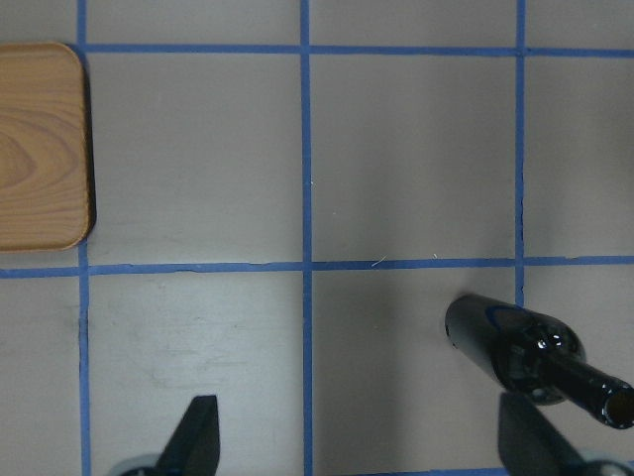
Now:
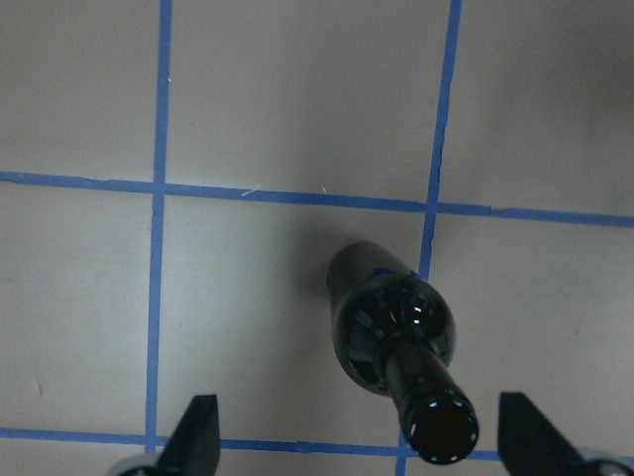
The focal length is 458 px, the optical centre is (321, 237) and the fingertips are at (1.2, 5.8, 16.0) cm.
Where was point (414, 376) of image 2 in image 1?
[585, 378]
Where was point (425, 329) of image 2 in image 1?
[567, 348]
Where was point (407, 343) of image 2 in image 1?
[564, 359]
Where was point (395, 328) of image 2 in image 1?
[546, 352]
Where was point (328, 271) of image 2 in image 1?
[445, 319]
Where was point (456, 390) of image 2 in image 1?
[618, 380]
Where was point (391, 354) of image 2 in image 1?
[553, 369]
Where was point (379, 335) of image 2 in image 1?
[535, 358]
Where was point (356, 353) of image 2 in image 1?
[515, 374]
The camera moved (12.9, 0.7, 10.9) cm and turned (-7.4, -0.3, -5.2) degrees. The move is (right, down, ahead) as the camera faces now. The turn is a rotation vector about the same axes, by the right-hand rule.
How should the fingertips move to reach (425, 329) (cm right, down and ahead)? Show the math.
In image 1: (567, 348)
Lens distortion: small
With the camera's turn undone = (567, 348) rotated by (7.4, 0.3, 5.2) degrees = (556, 308)
Disparity in x = 556 - 425 = 131 px
Pixels from centre = 556 - 321 = 235 px
Depth = (focal length * move right - pixels from centre * move ahead) / disparity = (458 * 12.9 - 235 * 10.9) / 131 = (5908.2 - 2561.5) / 131 = 3346.7 / 131 = 25.5 cm
Right of the camera = (x - centre x) * depth / focal length = (425 - 321) * 25.5 / 458 = 5.8 cm
Down from the camera = (y - centre y) * depth / focal length = (329 - 237) * 25.5 / 458 = 5.1 cm
Offset = (right, down, depth) - fingertips = (5.8, 5.1, 25.5) - (1.2, 5.8, 16.0) = (4.6, -0.7, 9.5) cm
If I closed now, would that point be between the fingertips? no
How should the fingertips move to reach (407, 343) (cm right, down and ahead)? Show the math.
In image 1: (564, 359)
Lens distortion: small
With the camera's turn undone = (564, 359) rotated by (7.4, 0.3, 5.2) degrees = (551, 319)
Disparity in x = 551 - 407 = 144 px
Pixels from centre = 551 - 321 = 230 px
Depth = (focal length * move right - pixels from centre * move ahead) / disparity = (458 * 12.9 - 230 * 10.9) / 144 = (5908.2 - 2507) / 144 = 3401.2 / 144 = 23.6 cm
Right of the camera = (x - centre x) * depth / focal length = (407 - 321) * 23.6 / 458 = 4.4 cm
Down from the camera = (y - centre y) * depth / focal length = (343 - 237) * 23.6 / 458 = 5.5 cm
Offset = (right, down, depth) - fingertips = (4.4, 5.5, 23.6) - (1.2, 5.8, 16.0) = (3.2, -0.3, 7.6) cm
If I closed now, would that point be between the fingertips? no
